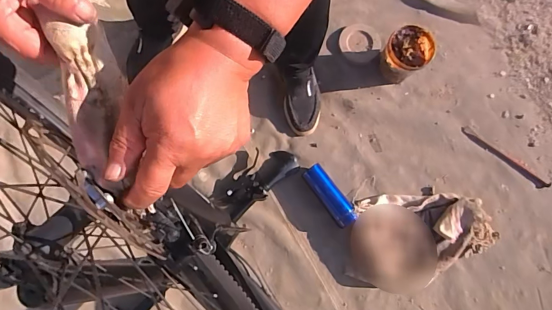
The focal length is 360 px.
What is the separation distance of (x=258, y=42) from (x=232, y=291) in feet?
1.244

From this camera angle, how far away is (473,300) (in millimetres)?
922

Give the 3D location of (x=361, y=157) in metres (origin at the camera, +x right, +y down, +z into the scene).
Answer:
(0.239, 0.006, 1.009)

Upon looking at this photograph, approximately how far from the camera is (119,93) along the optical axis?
11.89 inches

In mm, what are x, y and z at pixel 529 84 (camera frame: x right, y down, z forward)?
(771, -216, 1100)

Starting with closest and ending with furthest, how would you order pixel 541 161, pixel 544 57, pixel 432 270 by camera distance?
pixel 432 270, pixel 541 161, pixel 544 57

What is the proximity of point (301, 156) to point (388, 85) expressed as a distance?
342 millimetres

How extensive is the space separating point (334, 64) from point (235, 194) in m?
0.478

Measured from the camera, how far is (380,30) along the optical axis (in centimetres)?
107.5

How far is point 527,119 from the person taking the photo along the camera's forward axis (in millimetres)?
1067

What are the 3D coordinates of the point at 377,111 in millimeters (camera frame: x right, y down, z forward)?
(293, -126, 1041)

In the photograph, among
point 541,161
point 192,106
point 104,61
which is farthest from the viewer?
point 541,161

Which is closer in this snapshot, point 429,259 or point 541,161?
point 429,259

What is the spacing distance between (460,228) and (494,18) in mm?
703

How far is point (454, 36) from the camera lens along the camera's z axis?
110.5cm

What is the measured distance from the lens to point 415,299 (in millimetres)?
929

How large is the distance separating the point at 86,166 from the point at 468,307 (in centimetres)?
97.6

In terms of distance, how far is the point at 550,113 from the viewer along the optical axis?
1074mm

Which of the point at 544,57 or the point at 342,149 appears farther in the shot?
the point at 544,57

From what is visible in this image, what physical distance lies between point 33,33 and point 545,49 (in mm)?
1358

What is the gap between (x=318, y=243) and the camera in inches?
37.08

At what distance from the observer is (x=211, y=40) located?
266mm

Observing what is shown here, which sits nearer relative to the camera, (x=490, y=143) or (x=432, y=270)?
(x=432, y=270)
